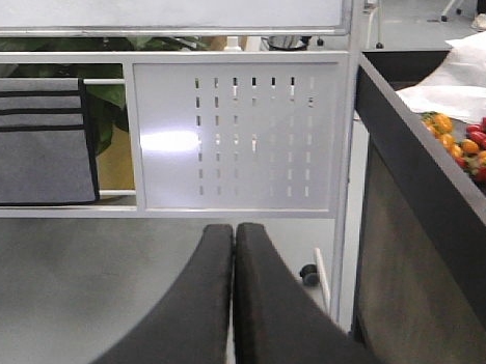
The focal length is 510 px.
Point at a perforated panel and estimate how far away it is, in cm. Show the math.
Position in the image: (236, 134)
Endpoints: (138, 137), (334, 137)
Span in the image = 334 - 138 = 196 px
Physical span: about 42.7 cm
Distance from the camera = focal length * physical span / span in the image = 510 * 42.7 / 196 = 111.1 cm
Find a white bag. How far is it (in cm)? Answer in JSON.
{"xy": [481, 72], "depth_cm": 105.8}
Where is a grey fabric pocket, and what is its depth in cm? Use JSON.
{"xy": [3, 139], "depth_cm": 111.8}
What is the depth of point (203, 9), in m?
1.016
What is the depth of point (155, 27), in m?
1.031
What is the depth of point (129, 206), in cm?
120.0
